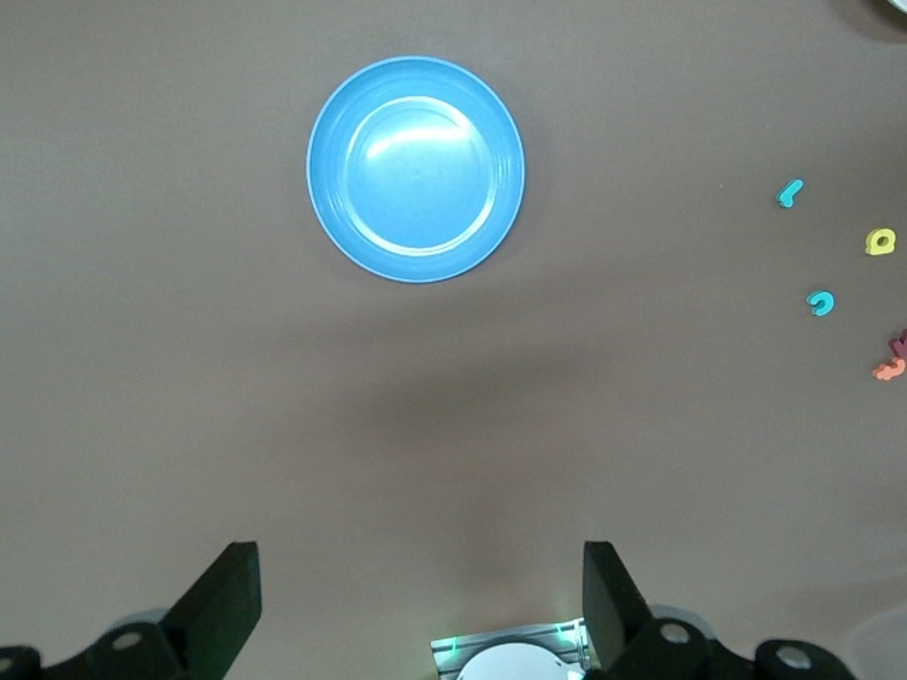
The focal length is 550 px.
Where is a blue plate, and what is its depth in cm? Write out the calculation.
Location: (417, 166)
Edge pixels: (415, 57), (415, 281)
Apparent size = 281 − 57 = 224 px
Actual size ≈ 19.7 cm
Distance from the camera = focal length × actual size ÷ apparent size = 550 × 19.7 ÷ 224 = 48.4 cm
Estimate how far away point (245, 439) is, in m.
0.60
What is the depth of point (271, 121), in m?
0.51
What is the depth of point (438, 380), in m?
0.58
